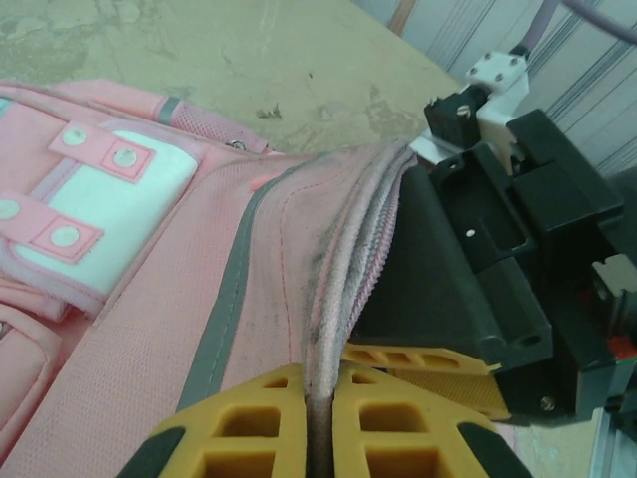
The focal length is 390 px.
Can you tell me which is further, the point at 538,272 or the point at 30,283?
the point at 30,283

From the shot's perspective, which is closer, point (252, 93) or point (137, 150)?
point (137, 150)

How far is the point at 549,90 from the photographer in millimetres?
582

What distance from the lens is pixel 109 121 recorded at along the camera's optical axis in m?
0.255

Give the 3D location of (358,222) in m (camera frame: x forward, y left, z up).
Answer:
(0.091, -0.010, 0.003)

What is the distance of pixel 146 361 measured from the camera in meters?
0.173

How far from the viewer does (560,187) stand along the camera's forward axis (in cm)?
9.6

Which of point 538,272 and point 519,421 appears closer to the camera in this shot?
point 538,272

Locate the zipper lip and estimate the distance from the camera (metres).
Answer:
(343, 259), 0.084 metres

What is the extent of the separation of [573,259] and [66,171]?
0.829 ft

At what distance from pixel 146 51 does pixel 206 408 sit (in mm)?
446

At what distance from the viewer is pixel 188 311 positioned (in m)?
0.190

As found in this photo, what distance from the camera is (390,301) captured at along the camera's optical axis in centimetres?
10.2

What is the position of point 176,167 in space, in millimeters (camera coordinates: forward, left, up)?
(248, 88, 44)

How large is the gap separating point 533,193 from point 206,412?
0.301ft

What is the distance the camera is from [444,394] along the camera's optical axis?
14.9 cm

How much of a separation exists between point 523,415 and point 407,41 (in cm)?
66.9

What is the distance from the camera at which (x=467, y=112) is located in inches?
6.40
